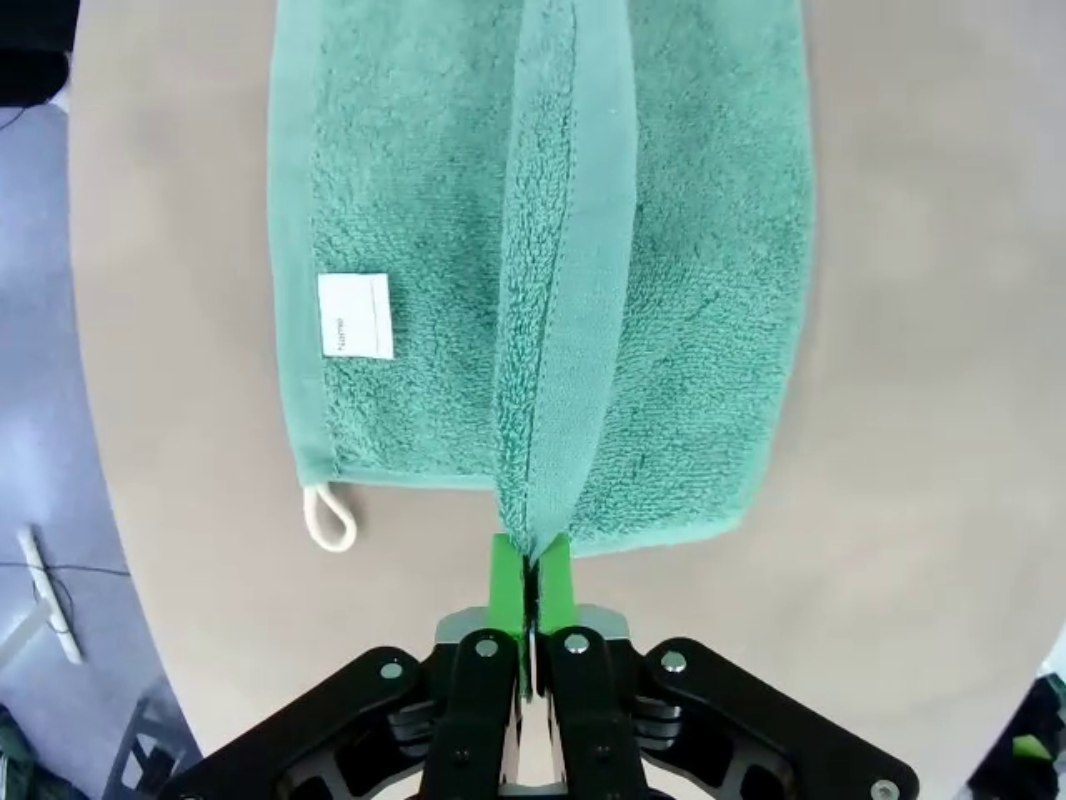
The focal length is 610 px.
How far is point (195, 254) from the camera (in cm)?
20.8
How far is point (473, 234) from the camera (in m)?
0.20
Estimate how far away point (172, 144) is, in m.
0.19
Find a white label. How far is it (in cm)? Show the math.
Position in the image: (353, 315)
Edges: (356, 274), (356, 357)
Apparent size = 357 − 274 = 83 px
Actual size ≈ 3.1 cm
Distance from the camera = focal length × actual size ÷ apparent size = 610 × 3.1 ÷ 83 = 22.8 cm
